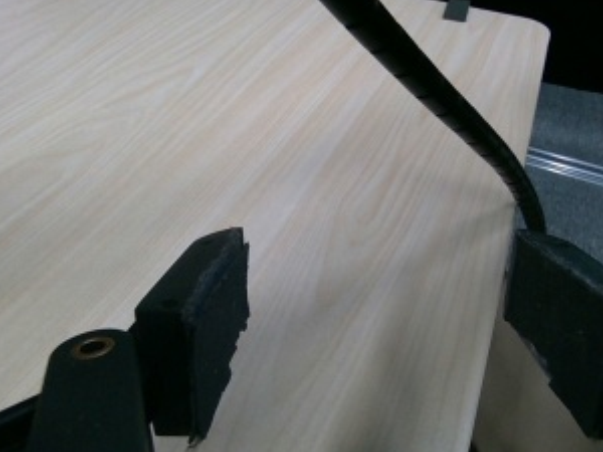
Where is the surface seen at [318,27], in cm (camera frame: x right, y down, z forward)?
(1.5, -16.7, 36.5)

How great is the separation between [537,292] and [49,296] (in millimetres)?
188

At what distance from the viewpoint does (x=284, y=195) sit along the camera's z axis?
229mm

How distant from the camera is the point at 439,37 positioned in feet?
1.162

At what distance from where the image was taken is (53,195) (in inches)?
9.17

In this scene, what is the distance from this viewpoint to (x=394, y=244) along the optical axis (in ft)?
0.671

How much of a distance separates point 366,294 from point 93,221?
0.137 m

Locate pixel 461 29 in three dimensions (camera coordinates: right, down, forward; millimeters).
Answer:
(138, -170, 364)

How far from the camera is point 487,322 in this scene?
0.174 meters

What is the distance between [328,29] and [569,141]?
121.9 centimetres

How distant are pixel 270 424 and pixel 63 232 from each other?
13.8 cm

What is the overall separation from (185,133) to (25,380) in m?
0.154

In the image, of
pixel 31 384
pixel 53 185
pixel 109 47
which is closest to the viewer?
pixel 31 384

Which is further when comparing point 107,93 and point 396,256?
point 107,93

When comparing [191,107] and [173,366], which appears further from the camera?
[191,107]

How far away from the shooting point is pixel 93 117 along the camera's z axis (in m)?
0.279

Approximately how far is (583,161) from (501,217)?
123.7 cm

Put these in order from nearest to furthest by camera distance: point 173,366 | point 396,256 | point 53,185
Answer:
1. point 173,366
2. point 396,256
3. point 53,185

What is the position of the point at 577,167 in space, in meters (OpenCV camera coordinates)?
(0.796, -0.168, 1.186)

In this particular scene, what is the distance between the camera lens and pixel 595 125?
4.341 feet

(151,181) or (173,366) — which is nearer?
(173,366)

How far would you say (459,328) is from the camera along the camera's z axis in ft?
0.566

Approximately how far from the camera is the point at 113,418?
0.175 feet
